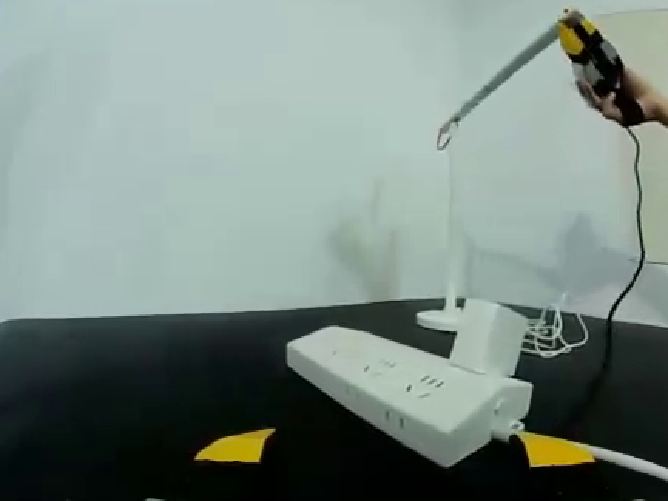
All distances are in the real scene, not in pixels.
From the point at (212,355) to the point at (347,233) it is 0.463 m.
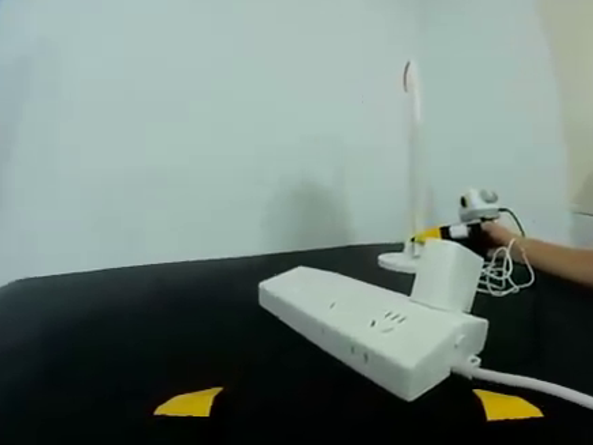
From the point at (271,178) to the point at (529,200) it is 0.685 m.
